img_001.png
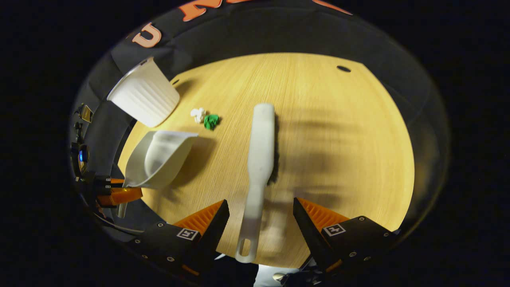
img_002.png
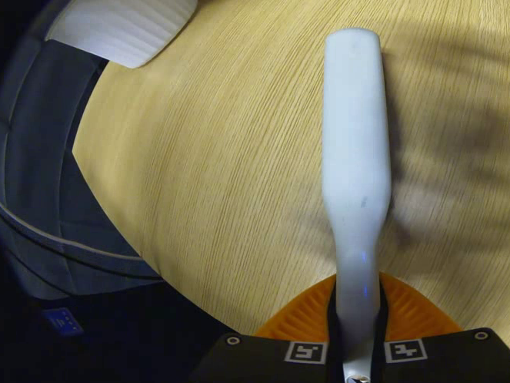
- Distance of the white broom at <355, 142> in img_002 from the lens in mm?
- Looks like 102 mm.
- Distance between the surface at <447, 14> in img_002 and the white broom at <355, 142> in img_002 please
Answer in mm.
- Approximately 159 mm.
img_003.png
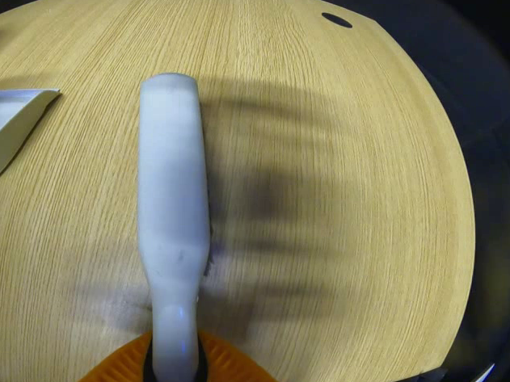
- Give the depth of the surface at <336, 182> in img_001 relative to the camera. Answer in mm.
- Depth: 152 mm.
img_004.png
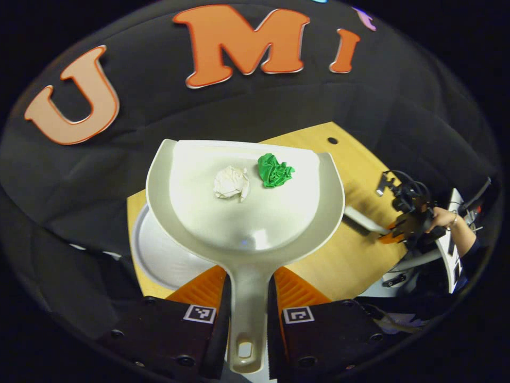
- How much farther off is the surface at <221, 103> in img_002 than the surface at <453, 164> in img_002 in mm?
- Close to 88 mm.
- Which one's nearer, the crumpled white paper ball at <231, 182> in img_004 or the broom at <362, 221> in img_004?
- The crumpled white paper ball, by the look of it.
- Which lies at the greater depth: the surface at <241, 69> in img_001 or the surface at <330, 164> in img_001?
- My answer is the surface at <241, 69> in img_001.
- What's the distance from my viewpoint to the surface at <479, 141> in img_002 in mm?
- 101 mm from the camera.
